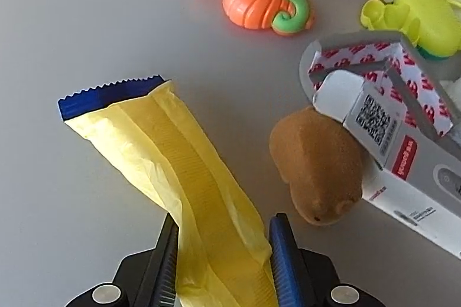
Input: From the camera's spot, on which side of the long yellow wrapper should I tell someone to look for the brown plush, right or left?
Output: right
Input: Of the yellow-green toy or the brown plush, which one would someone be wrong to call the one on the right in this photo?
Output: the brown plush
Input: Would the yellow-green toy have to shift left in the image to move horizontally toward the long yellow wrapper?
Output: yes
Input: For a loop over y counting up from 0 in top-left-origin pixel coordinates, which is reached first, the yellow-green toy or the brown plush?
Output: the yellow-green toy
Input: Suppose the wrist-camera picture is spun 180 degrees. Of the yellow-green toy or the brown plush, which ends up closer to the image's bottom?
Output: the yellow-green toy
